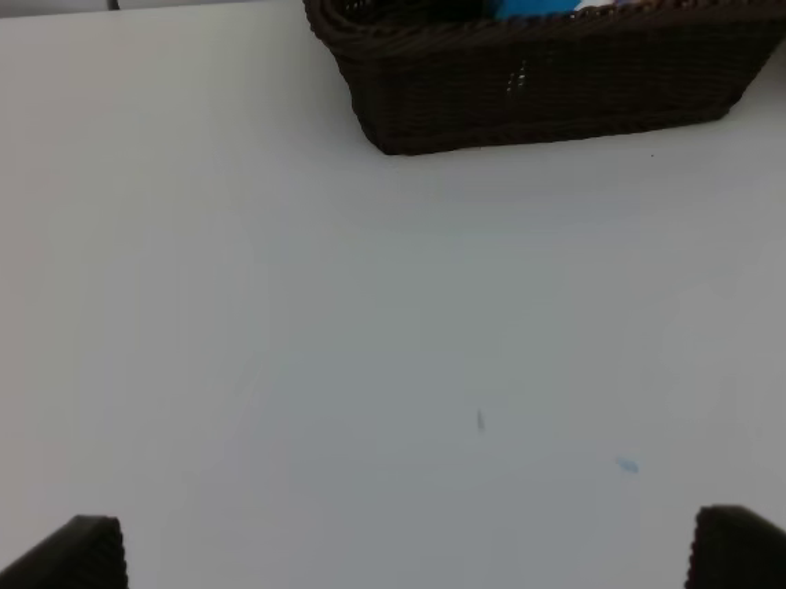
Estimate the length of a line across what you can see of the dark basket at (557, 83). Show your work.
Real size ≈ 25.1 cm
Opposite edges: (344, 77), (755, 77)
Apparent size = 755 - 344 = 411 px
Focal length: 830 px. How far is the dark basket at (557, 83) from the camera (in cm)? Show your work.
Depth = focal length × real size / apparent size = 830 × 25.1 / 411 = 50.7 cm
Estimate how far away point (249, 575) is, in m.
0.386
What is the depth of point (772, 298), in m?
0.472
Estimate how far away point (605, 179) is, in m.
0.529
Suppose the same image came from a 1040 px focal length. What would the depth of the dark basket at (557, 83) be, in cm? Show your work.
Depth = focal length × real size / apparent size = 1040 × 25.1 / 411 = 63.5 cm
